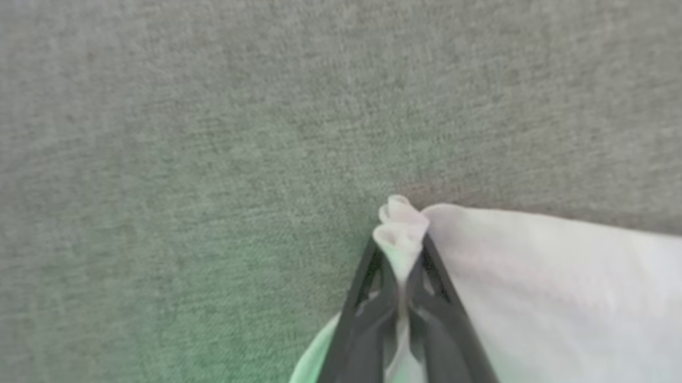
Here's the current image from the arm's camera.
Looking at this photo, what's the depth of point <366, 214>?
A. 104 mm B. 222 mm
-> A.
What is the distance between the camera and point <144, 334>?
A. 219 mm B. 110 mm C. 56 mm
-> B.
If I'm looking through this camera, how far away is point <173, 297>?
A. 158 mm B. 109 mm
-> B.
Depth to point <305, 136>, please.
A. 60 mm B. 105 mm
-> B.
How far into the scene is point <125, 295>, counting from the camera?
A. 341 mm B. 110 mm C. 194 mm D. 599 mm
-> B.
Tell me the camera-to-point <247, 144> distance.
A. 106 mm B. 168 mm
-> A.
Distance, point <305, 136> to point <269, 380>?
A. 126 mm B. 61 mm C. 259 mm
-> B.
